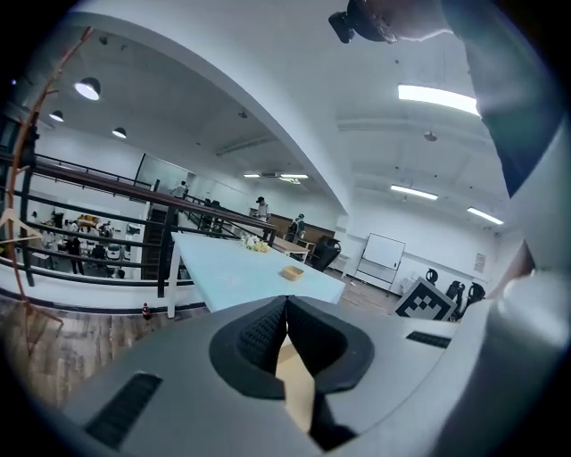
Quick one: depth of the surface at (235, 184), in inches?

251.6 in.

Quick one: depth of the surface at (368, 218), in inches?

165.7 in.

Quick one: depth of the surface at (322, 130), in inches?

79.9 in.

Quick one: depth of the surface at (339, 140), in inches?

101.5 in.

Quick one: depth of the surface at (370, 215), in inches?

164.5 in.

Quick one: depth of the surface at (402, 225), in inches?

138.2 in.

